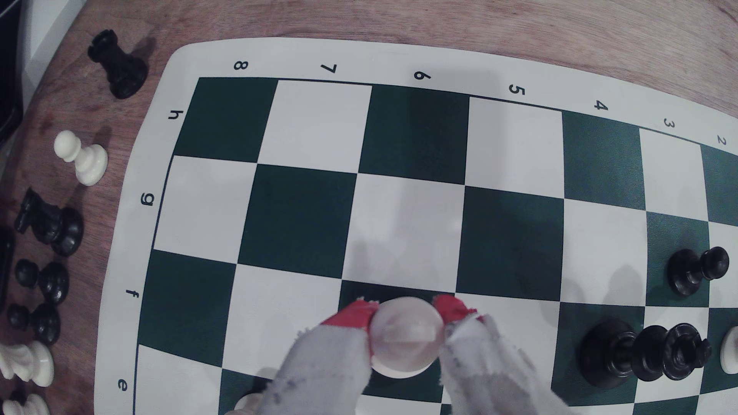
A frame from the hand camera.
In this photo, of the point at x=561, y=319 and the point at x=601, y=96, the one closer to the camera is the point at x=561, y=319.
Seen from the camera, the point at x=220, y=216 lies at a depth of 0.160 meters.
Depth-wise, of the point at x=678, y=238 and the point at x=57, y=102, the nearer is the point at x=678, y=238.
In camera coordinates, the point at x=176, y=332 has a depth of 0.148 meters.
